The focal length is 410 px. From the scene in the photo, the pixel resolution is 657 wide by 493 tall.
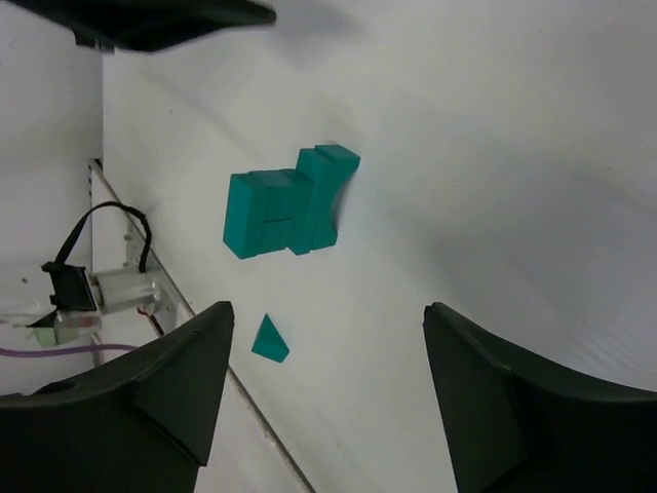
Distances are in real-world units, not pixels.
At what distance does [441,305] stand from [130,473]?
103 millimetres

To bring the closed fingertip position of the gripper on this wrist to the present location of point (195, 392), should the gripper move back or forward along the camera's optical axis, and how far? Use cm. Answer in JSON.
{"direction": "back", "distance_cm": 4.1}

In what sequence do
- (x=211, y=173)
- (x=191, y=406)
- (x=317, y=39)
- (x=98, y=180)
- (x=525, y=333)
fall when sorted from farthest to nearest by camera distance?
(x=98, y=180) > (x=211, y=173) > (x=317, y=39) > (x=525, y=333) > (x=191, y=406)

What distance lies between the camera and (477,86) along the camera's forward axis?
0.721 ft

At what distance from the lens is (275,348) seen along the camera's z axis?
0.40 metres

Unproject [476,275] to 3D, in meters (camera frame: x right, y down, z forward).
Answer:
(0.084, 0.014, 0.240)

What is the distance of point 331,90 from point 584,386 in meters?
0.27

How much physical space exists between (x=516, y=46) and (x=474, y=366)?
0.579 ft

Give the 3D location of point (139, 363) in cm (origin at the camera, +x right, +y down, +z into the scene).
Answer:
(-4.4, 2.5, 9.0)

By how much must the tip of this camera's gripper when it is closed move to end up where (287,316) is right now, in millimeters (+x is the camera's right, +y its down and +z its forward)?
(-44, 42, 243)

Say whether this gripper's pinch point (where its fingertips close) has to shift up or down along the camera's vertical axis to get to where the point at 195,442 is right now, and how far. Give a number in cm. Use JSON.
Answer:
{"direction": "down", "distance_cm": 3.0}

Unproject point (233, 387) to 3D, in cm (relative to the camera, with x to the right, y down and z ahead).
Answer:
(-12.6, 16.7, 49.4)

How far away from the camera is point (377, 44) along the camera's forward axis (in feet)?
0.86

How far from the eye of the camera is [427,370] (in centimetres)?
27.9

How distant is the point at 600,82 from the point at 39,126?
0.88 metres

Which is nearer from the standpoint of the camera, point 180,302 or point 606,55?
point 606,55

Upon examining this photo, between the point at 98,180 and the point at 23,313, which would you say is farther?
the point at 98,180

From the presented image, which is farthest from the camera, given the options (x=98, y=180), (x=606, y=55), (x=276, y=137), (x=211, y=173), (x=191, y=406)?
(x=98, y=180)

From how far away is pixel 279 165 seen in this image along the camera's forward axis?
360 millimetres

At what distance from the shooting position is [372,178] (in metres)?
0.28

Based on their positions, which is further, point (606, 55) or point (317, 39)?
point (317, 39)

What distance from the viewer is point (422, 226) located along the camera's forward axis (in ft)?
0.86

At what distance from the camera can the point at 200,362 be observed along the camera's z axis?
11.2 cm

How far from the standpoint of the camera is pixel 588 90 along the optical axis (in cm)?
18.3

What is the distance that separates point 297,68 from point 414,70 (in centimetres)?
11.5

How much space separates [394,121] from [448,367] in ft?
0.61

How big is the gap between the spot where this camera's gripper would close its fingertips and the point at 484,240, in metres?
0.12
